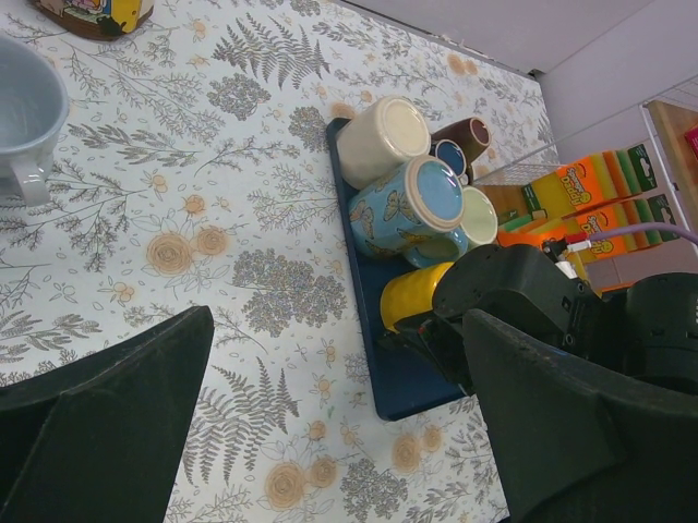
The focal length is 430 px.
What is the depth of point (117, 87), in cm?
39.9
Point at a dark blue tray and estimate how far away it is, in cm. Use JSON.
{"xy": [408, 386], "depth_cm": 49.2}
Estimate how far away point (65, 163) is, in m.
0.360
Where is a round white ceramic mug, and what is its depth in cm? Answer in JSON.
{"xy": [33, 89], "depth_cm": 29.2}
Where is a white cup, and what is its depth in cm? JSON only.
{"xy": [388, 135], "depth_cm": 45.3}
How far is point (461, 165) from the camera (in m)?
0.518
